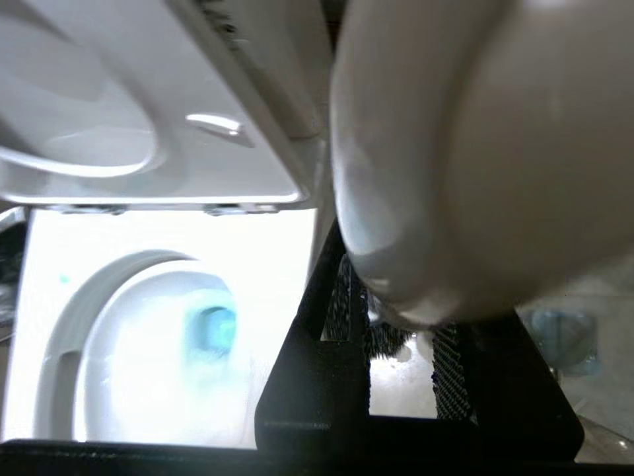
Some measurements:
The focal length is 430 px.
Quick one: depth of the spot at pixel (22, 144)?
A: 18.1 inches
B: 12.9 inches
A: 18.1 inches

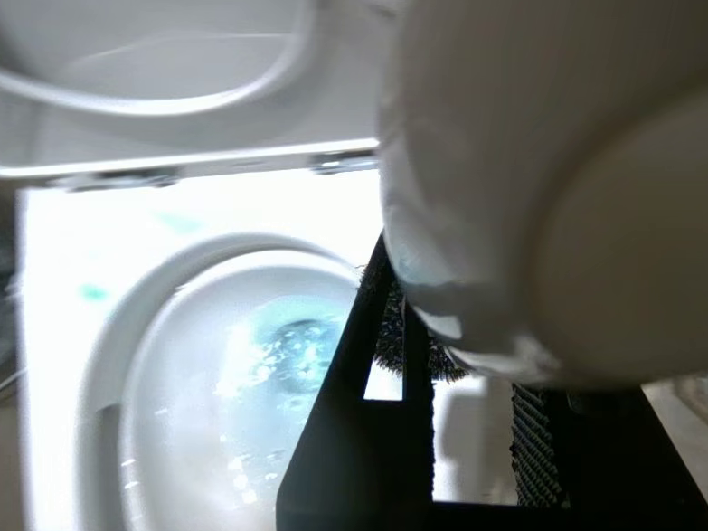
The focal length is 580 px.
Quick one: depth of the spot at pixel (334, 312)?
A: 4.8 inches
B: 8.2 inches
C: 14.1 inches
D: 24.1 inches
D: 24.1 inches

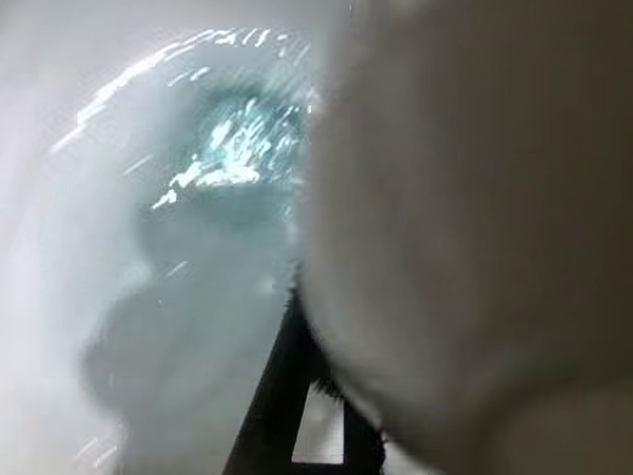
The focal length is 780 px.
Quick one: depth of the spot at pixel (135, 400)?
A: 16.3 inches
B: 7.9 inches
A: 16.3 inches

